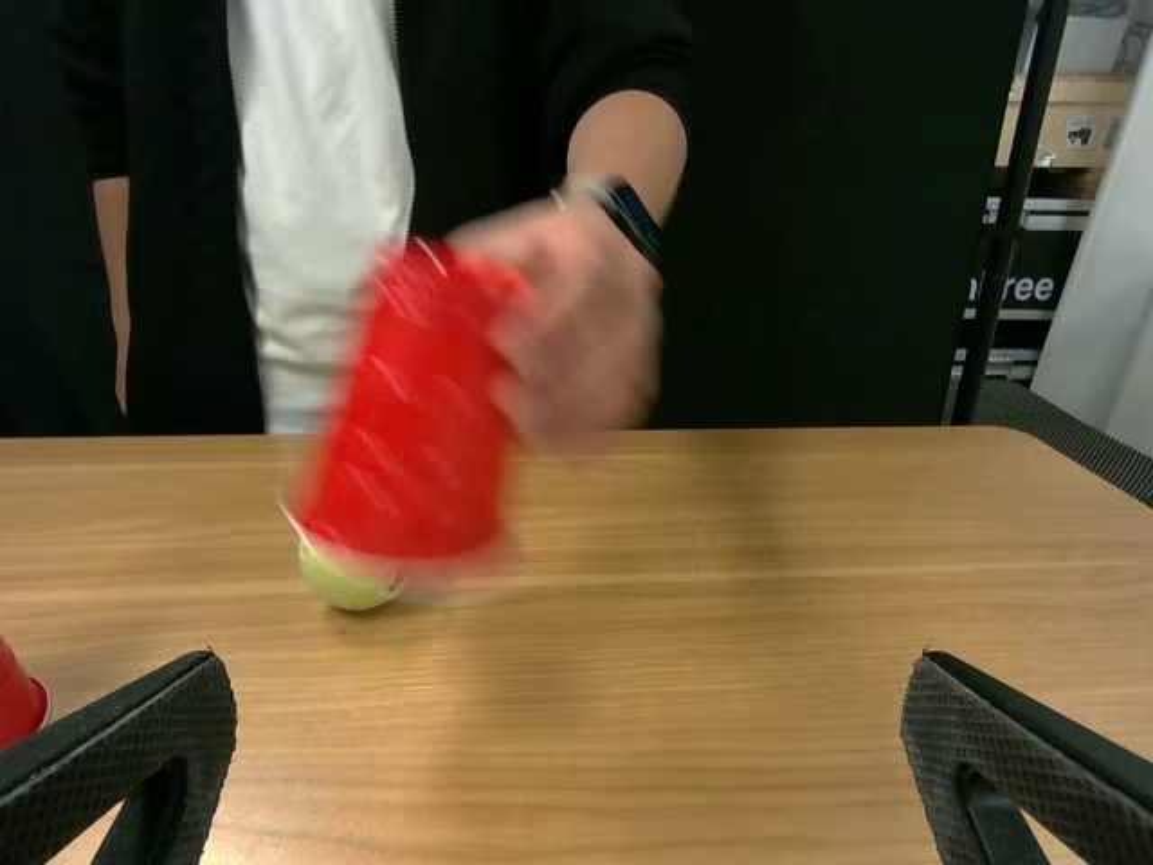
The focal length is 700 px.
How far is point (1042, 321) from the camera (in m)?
2.09
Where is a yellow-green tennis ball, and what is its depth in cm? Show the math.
Position in the image: (354, 590)
Edges: (302, 568), (386, 601)
Span in pixels = √((386 - 302)² + (601 - 568)²) = 90 px
Physical span ≈ 5.0 cm
Depth = focal length · physical span / span in pixels = 700 · 5.0 / 90 = 38.9 cm
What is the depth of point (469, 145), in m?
0.60
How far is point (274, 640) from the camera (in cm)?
37.8
